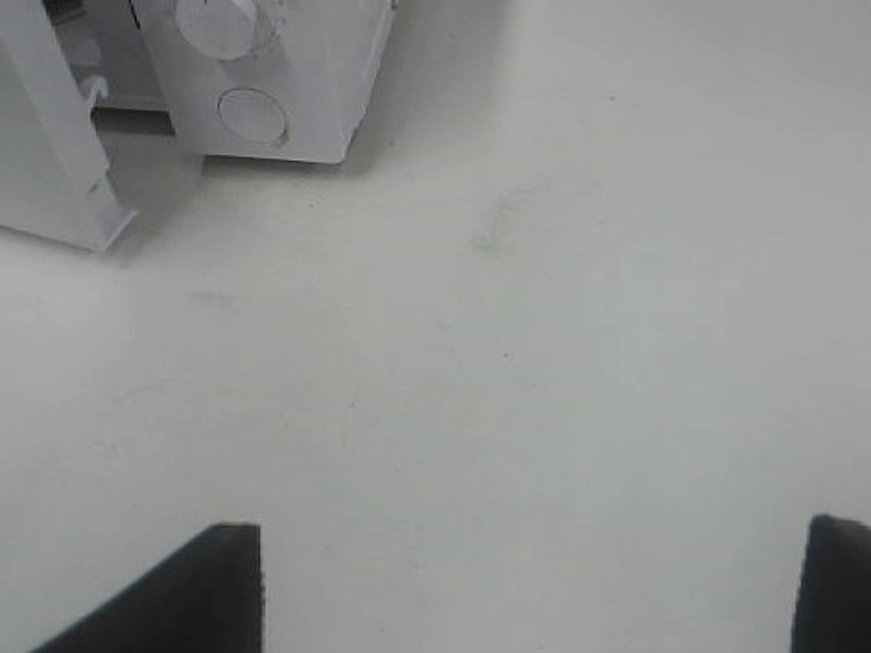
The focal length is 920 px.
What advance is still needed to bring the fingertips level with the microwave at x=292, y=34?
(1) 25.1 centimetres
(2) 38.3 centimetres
2

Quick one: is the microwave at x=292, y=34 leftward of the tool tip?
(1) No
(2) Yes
2

